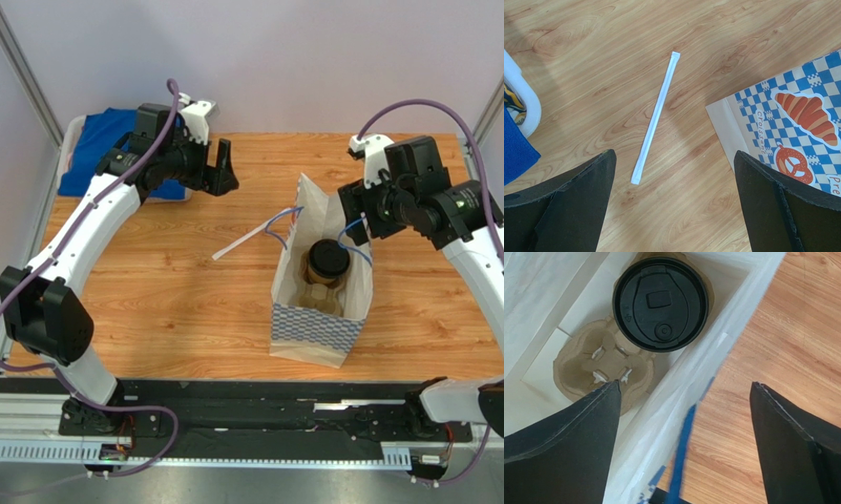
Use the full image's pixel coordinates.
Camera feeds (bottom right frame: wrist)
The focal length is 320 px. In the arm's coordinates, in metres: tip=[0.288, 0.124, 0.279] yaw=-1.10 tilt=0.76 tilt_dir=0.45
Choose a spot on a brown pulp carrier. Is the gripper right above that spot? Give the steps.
Brown pulp carrier: at (595, 369)
Spot straight below the gripper: (682, 339)
Offset right in the image ~ -0.106 m
Offset up in the image ~ -0.035 m
Image right, in the arm's axes = (cos(yaw), sin(yaw)) = (cos(-1.10), sin(-1.10)) = (0.454, -0.891)
Image up, in the arm's axes = (-sin(yaw), cos(yaw)) = (0.891, 0.454)
Move = offset right * image right + offset up * image up = -0.106 * (0.454, -0.891) + (-0.035) * (0.891, 0.454) = (-0.079, 0.079) m
Target = tip + move = (0.288, 0.124) + (-0.079, 0.079) = (0.209, 0.203) m
Distance to move = sqrt((-0.079)**2 + 0.079**2) = 0.112 m
Lined up (within 0.02 m)? 0.112 >= 0.02, so no
